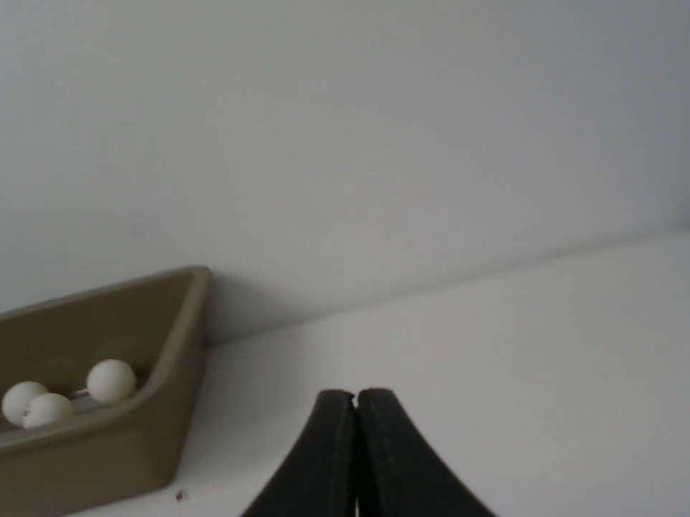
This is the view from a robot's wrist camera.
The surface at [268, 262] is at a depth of 61.8 cm.
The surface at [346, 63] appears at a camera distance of 54.4 cm.
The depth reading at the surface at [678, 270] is 55.9 cm.
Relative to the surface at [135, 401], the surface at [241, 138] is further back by 16.0 cm.
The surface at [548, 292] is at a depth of 57.3 cm.
